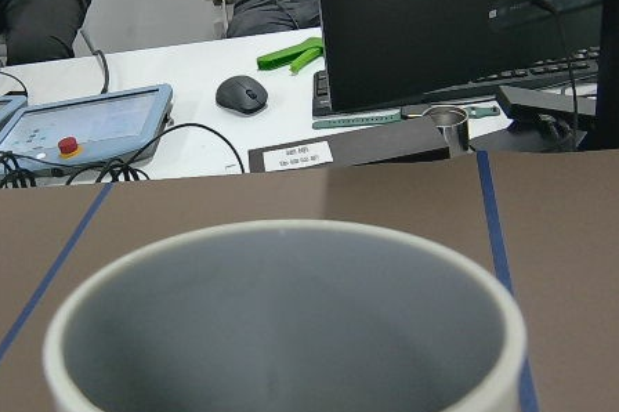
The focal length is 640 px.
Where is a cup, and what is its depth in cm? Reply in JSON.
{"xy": [281, 360], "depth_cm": 14.9}
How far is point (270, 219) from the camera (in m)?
0.61
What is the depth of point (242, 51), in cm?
128.0
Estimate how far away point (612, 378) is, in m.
0.40
